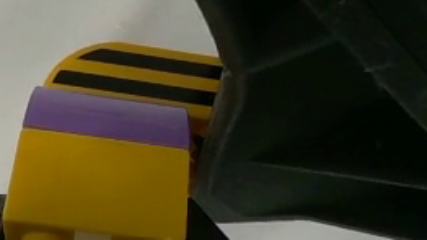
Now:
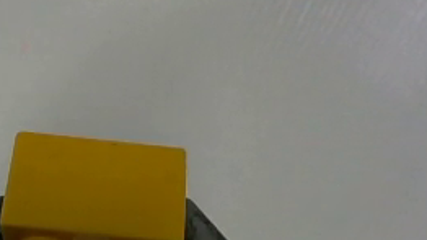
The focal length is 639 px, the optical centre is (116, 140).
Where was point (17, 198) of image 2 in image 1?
moved
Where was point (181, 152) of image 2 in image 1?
moved
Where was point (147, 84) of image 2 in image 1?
out of view
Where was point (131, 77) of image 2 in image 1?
out of view
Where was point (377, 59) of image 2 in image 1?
out of view
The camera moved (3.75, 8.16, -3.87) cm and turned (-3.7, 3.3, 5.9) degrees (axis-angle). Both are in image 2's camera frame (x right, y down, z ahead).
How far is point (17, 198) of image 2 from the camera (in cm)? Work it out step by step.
In image 1: it moved, so can't triangulate
Depth ≈ 11.0 cm
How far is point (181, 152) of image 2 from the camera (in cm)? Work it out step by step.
In image 1: it moved, so can't triangulate
Depth ≈ 11.5 cm
